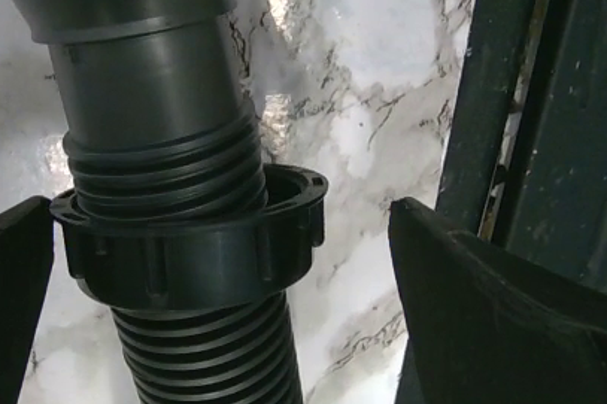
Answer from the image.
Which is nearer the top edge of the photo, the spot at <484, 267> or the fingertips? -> The fingertips.
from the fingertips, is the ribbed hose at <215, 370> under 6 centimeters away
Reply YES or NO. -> YES.
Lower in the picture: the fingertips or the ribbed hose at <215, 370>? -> The ribbed hose at <215, 370>.
